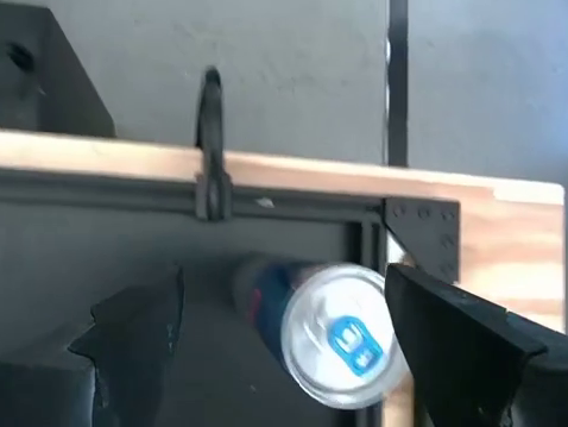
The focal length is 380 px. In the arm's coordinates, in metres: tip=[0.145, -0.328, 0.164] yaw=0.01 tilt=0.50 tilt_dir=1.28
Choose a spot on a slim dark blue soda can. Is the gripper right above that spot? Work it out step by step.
Slim dark blue soda can: pixel (339, 338)
Where the gripper would land: (225, 268)
Error right in the image ≈ 0.029 m
Error up in the image ≈ -0.022 m
Image right, in the arm's axes = (cos(yaw), sin(yaw)) = (cos(0.01), sin(0.01)) = (1.000, 0.010)
Image up, in the arm's axes = (-sin(yaw), cos(yaw)) = (-0.010, 1.000)
Move = error right × image right + error up × image up = 0.029 × (1.000, 0.010) + (-0.022) × (-0.010, 1.000) = (0.029, -0.022) m
Goal = tip + move = (0.145, -0.328) + (0.029, -0.022) = (0.174, -0.350) m
Distance to move = √(0.029² + (-0.022)²) = 0.036 m
Lined up (within 0.02 m)? 0.036 ≥ 0.02, so no
